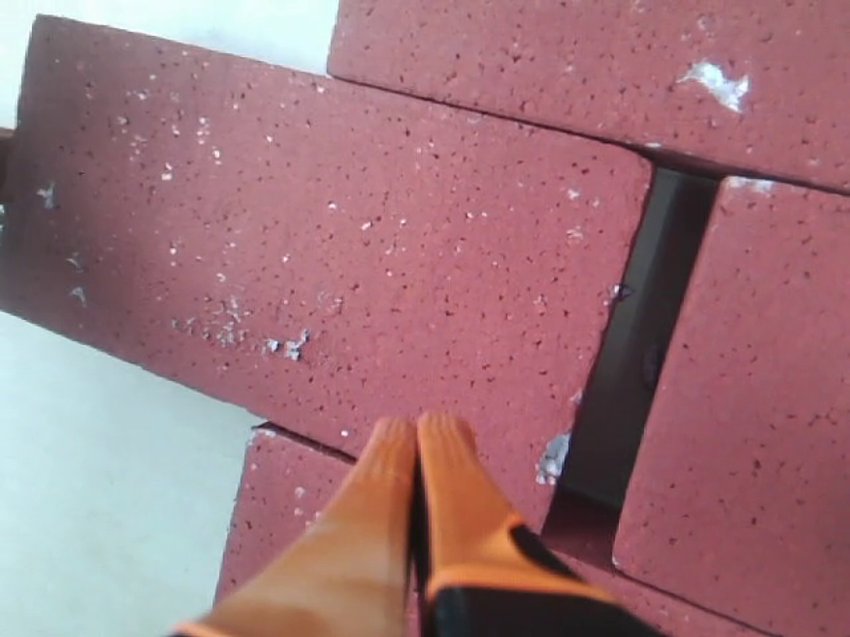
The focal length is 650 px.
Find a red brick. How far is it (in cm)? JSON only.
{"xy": [444, 246], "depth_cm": 20.6}
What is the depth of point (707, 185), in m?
0.22
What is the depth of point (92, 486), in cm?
32.5
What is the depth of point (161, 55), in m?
0.24
